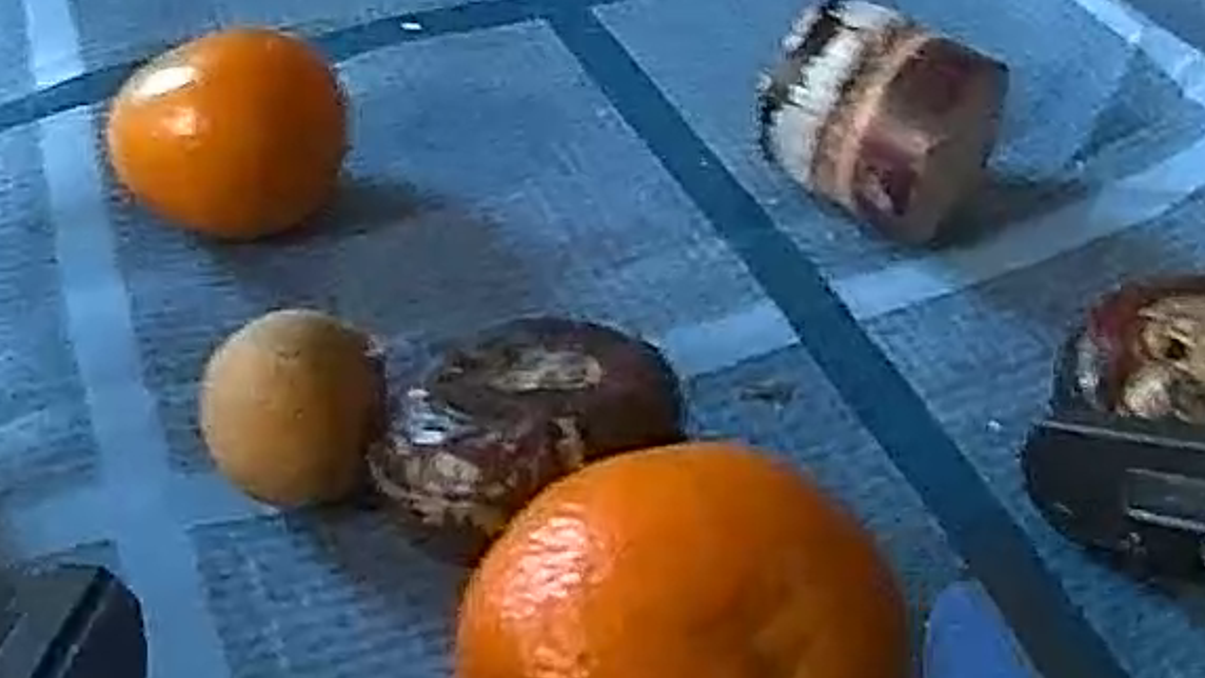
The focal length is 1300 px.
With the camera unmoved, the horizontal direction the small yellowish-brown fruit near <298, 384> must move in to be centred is right.
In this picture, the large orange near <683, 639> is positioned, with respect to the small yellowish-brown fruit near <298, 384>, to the right.
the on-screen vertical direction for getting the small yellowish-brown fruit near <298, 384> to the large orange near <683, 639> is down
